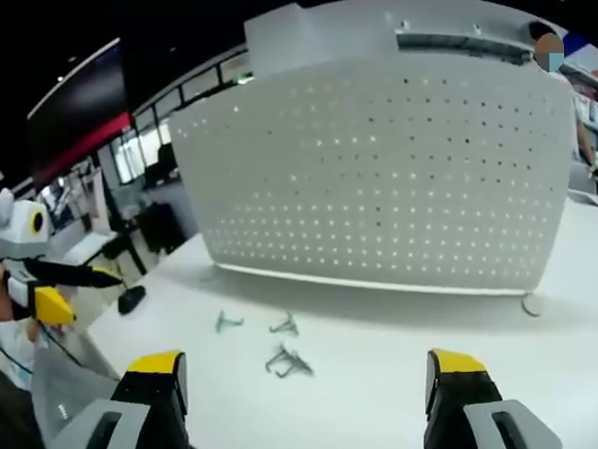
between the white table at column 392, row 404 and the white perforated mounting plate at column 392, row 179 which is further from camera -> white perforated mounting plate
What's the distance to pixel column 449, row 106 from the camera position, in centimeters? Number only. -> 23.2
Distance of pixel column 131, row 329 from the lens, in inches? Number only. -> 15.4
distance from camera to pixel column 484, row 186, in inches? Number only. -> 10.0
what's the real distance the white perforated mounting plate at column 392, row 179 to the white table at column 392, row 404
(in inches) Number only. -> 11.6
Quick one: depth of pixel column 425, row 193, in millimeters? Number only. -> 299
